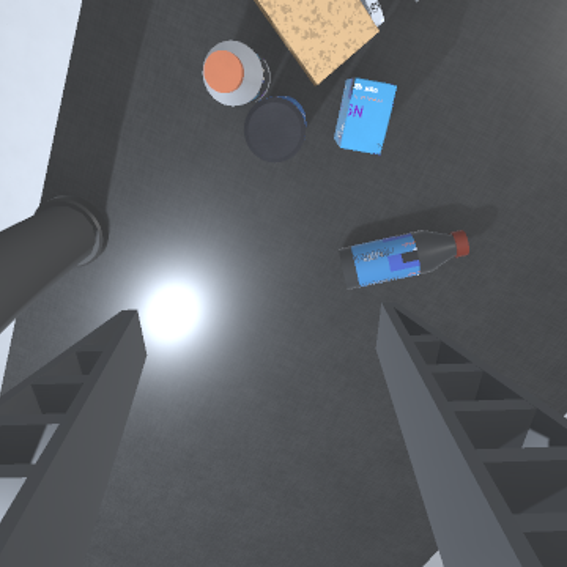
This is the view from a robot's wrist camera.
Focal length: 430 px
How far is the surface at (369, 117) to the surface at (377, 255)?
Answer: about 16.1 centimeters
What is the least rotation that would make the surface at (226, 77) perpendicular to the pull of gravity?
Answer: about 0°
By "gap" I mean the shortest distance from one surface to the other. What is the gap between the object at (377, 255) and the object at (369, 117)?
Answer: about 10.8 centimeters
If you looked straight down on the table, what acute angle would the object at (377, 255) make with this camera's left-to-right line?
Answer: about 15°
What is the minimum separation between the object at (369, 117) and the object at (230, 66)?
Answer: about 8.1 centimeters
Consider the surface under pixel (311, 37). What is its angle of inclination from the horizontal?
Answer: about 0°
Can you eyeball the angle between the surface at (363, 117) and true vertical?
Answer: about 90°
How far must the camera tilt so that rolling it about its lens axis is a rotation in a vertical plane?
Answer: about 66°
